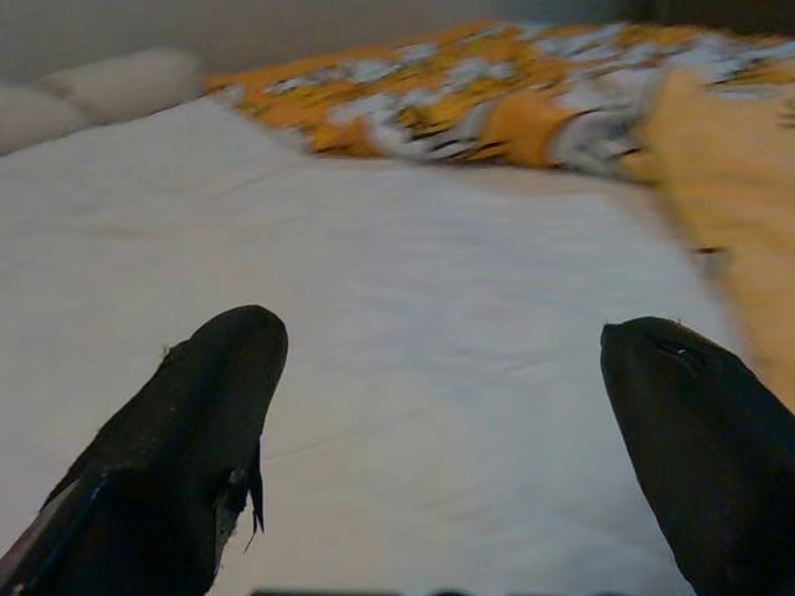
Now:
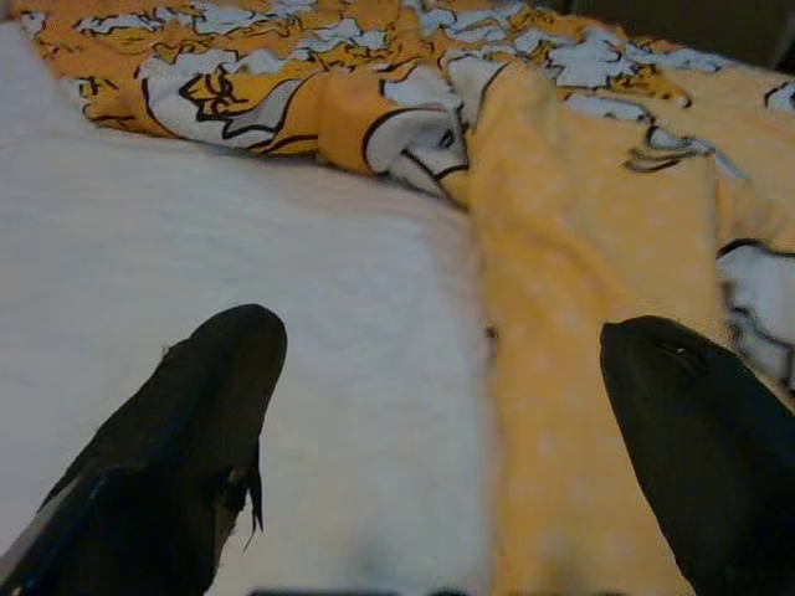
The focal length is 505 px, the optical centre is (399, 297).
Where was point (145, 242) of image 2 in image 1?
[403, 225]
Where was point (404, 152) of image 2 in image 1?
[575, 146]
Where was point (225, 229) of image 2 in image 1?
[455, 212]
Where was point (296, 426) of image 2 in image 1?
[570, 317]
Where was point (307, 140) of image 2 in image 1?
[499, 145]
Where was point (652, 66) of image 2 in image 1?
[757, 61]
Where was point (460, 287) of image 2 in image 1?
[650, 232]
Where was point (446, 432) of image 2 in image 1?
[676, 315]
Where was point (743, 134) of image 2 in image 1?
out of view
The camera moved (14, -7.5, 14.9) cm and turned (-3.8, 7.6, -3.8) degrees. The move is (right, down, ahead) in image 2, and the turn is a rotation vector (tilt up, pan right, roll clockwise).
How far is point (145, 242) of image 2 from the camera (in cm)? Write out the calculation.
In image 1: (403, 225)
Lens distortion: small
With the camera's turn undone = (403, 225) rotated by (3.8, -7.6, 3.8) degrees = (341, 188)
Parallax in x = 341 - 145 = 196 px
Pixels from centre = 341 - 399 = -58 px
Depth = (focal length * move right - pixels from centre * move ahead) / parallax = (505 * 14 - (-58) * 14.9) / 196 = (7070 - (-864.2)) / 196 = 7934.2 / 196 = 40.5 cm
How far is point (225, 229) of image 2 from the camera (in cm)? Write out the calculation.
In image 1: (455, 212)
Lens distortion: small
With the camera's turn undone = (455, 212) rotated by (3.8, -7.6, 3.8) degrees = (395, 180)
Parallax in x = 395 - 225 = 170 px
Pixels from centre = 395 - 399 = -4 px
Depth = (focal length * move right - pixels from centre * move ahead) / parallax = (505 * 14 - (-4) * 14.9) / 170 = (7070 - (-59.6)) / 170 = 7129.6 / 170 = 41.9 cm
